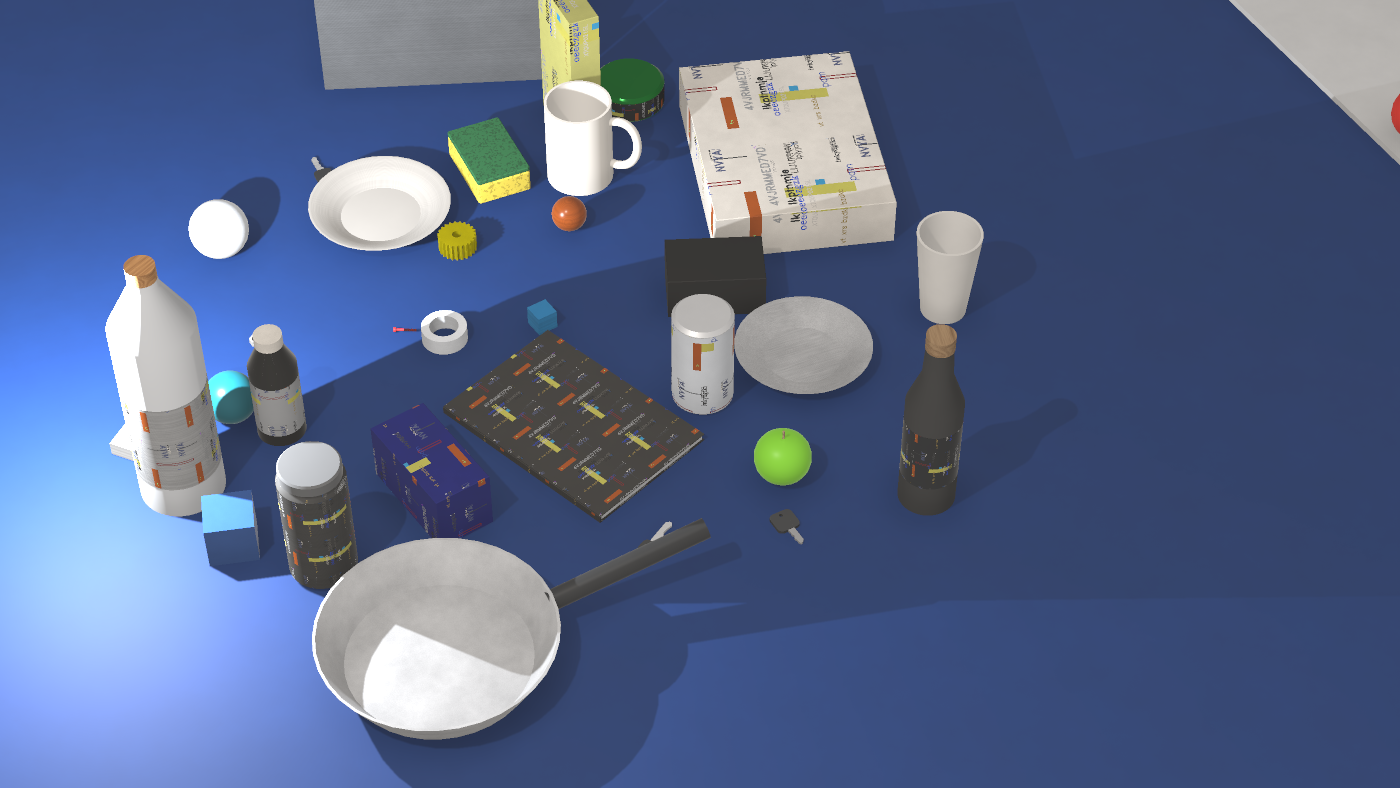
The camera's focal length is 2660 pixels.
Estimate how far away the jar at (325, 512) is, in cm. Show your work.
Physical size ≈ 6.8 cm
Edges: (281, 520), (350, 509)
Size in pixels = √((350 − 281)² + (520 − 509)²) = 70 px
Depth = focal length × physical size ÷ size in pixels = 2660 × 6.8 ÷ 70 = 258.4 cm
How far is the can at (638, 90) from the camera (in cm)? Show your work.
Physical size ≈ 6.6 cm
Edges: (607, 90), (663, 90)
Size in pixels = 663 − 607 = 56 px
Depth = focal length × physical size ÷ size in pixels = 2660 × 6.6 ÷ 56 = 313.5 cm
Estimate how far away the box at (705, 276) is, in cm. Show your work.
Physical size ≈ 10.9 cm
Edges: (665, 278), (765, 274)
Size in pixels = √((765 − 665)² + (278 − 274)²) = 100 px
Depth = focal length × physical size ÷ size in pixels = 2660 × 10.9 ÷ 100 = 289.9 cm
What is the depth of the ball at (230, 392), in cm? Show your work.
Physical size ≈ 5.6 cm
Edges: (226, 371), (236, 423)
Size in pixels = √((236 − 226)² + (423 − 371)²) = 53 px
Depth = focal length × physical size ÷ size in pixels = 2660 × 5.6 ÷ 53 = 281.1 cm
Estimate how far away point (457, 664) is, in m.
2.60
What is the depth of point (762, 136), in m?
3.07
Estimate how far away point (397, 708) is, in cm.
256.0
